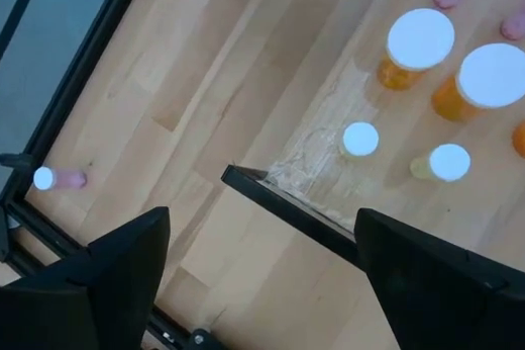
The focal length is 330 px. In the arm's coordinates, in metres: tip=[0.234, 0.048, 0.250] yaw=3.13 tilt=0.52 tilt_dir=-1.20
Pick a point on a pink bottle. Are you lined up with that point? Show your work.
Pink bottle: at (58, 178)
Spot straight below the gripper: (280, 222)
Gap right in the picture ≈ -0.267 m
Gap up in the picture ≈ 0.046 m
Picture right, in the arm's axes = (cos(yaw), sin(yaw)) = (cos(3.13), sin(3.13)) = (-1.000, 0.012)
Picture up, in the arm's axes = (-sin(yaw), cos(yaw)) = (-0.012, -1.000)
Move = gap right · picture right + gap up · picture up = -0.267 · (-1.000, 0.012) + 0.046 · (-0.012, -1.000) = (0.266, -0.049) m
Goal = tip + move = (0.234, 0.048) + (0.266, -0.049) = (0.500, -0.001) m
Length of the move = √(0.266² + (-0.049)²) = 0.270 m
Lined up (within 0.02 m)? 0.270 ≥ 0.02, so no
